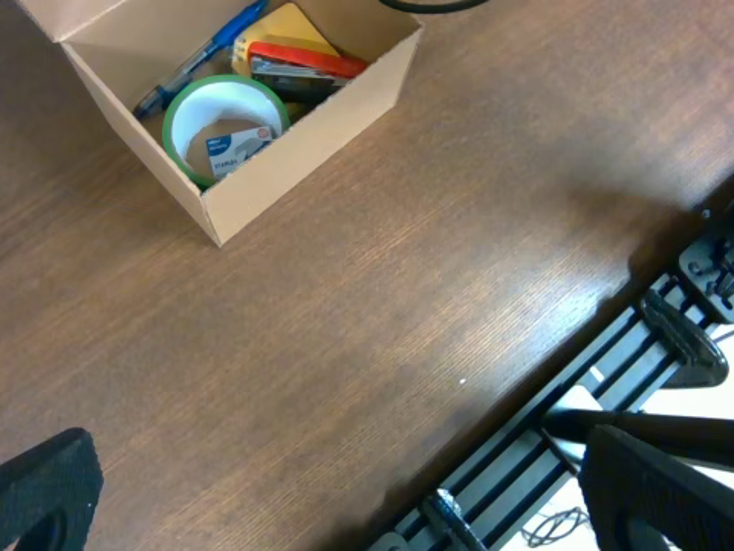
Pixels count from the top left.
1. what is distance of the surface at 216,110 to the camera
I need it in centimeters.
approximately 38.0 cm
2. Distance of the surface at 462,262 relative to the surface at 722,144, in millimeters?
approximately 287 mm
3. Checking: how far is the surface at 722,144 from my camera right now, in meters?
approximately 0.474 m
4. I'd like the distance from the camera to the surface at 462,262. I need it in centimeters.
approximately 40.6 cm
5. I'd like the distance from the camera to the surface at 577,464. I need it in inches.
approximately 14.1 in
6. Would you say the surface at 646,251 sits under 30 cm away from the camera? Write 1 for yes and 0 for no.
0
